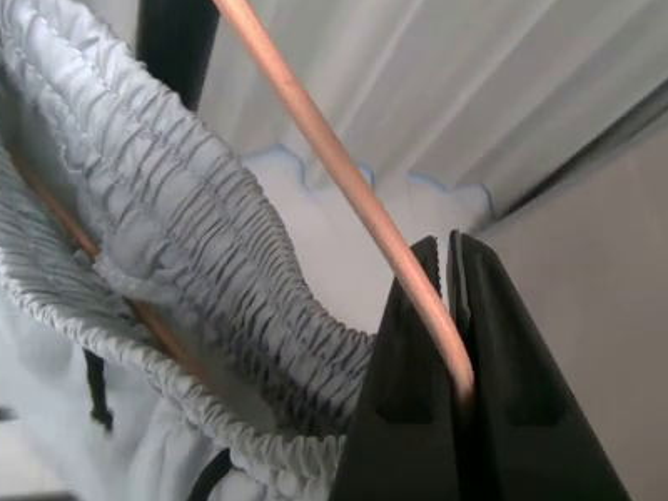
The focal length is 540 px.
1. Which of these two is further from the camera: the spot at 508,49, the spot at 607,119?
the spot at 607,119
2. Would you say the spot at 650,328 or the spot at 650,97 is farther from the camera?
the spot at 650,97
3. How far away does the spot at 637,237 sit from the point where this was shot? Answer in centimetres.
101.5 cm
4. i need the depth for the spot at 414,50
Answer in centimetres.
103.4 cm
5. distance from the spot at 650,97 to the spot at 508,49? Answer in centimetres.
37.4 cm
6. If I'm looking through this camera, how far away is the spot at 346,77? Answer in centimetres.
108.9 cm
